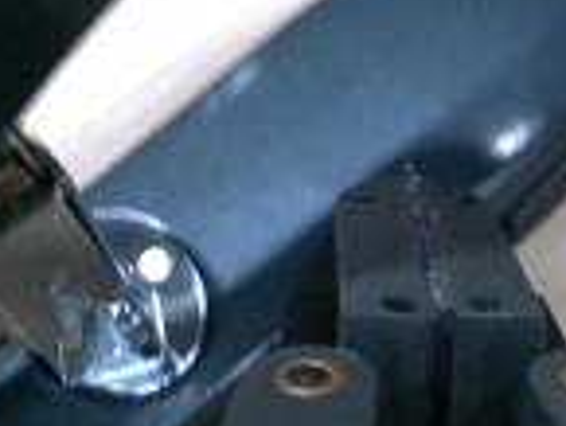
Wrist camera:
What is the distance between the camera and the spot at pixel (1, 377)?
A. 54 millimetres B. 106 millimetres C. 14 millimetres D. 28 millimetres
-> B
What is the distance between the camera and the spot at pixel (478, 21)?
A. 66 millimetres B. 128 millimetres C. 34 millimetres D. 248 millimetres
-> B
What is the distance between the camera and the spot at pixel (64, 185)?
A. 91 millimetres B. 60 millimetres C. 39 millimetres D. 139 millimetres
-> A
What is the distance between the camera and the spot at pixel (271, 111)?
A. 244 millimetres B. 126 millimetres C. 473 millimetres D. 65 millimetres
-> B
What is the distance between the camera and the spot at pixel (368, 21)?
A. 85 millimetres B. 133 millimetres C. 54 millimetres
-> B
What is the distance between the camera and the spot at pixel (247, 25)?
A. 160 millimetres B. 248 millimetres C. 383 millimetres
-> A
